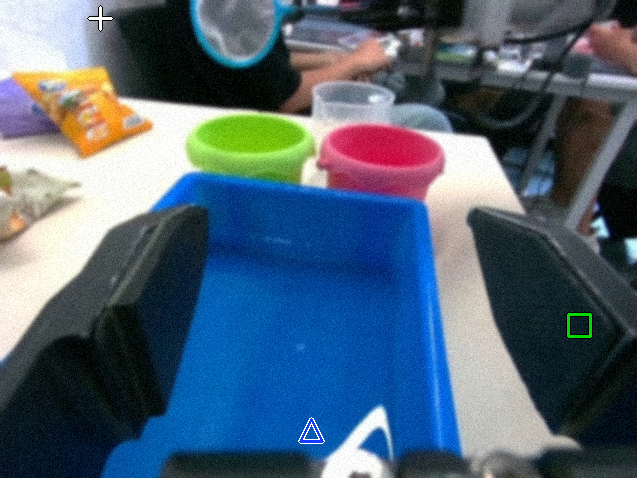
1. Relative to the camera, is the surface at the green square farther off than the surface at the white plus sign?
No
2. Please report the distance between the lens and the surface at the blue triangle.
219 millimetres
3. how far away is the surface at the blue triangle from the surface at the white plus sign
1041 millimetres
